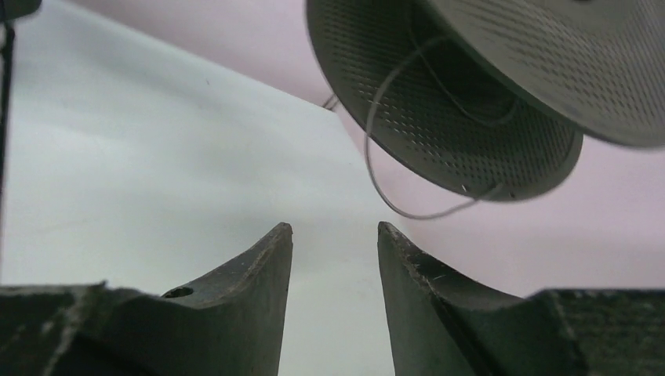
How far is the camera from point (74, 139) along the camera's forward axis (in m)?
0.37

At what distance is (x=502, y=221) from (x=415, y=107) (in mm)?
638

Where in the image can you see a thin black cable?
[367,157]

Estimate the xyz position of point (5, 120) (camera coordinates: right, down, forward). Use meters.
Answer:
(-0.333, -0.070, 0.338)

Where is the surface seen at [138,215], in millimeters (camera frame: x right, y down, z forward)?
(-217, 29, 369)

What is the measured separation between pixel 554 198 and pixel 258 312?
2.372 feet

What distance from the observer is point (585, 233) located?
2.017 feet

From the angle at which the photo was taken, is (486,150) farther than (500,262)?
No

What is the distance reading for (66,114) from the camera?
38.7cm

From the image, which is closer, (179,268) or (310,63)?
(179,268)

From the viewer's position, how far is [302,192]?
1.992 feet

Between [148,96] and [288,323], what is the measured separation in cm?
38.4

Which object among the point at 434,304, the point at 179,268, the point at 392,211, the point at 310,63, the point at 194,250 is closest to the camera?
the point at 434,304

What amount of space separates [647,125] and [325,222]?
0.51 m

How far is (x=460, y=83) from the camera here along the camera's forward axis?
17.7cm

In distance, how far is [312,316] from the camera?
44.4cm

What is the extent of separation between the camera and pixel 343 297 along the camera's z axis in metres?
0.51

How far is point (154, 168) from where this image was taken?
42.2cm
